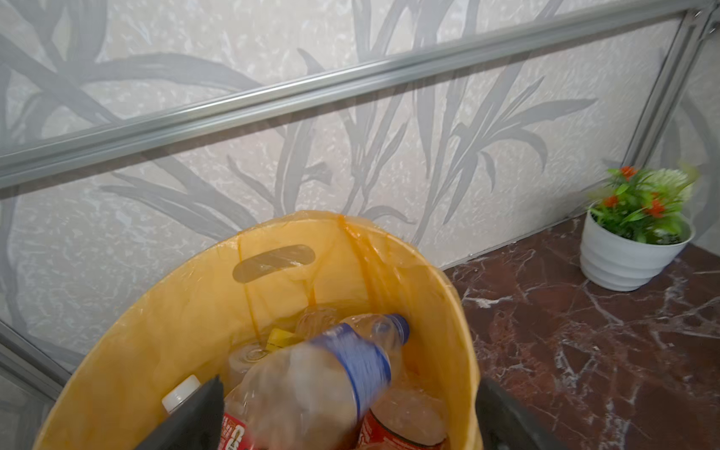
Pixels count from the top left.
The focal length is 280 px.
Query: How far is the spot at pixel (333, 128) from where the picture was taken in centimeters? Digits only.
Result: 42.3
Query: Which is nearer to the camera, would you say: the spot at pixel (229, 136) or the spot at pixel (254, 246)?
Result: spot at pixel (254, 246)
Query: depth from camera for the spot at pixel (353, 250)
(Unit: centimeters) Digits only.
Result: 28.4
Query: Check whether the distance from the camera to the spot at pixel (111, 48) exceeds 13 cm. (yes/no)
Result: Yes.
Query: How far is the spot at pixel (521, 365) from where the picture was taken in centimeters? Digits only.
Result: 44.4
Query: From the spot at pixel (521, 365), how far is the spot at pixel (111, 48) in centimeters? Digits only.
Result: 65.3
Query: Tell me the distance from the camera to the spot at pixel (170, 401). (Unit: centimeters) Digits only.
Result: 23.5
